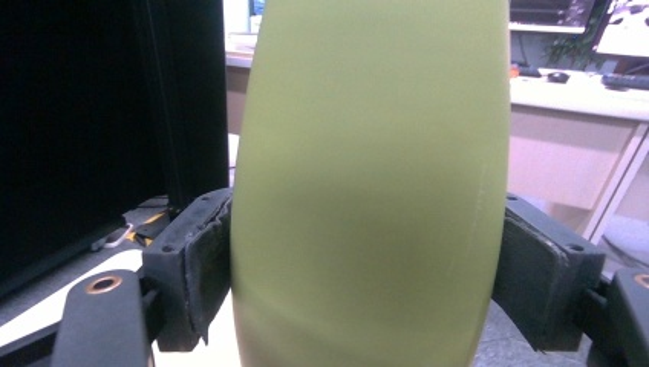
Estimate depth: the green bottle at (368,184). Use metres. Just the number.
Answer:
0.060
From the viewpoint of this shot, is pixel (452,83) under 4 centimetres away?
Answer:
no
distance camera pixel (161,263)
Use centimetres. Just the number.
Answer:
6.6
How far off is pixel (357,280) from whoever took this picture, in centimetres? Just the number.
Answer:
6.4
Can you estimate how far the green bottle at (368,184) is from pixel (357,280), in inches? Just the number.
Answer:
0.7
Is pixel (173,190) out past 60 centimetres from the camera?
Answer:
yes
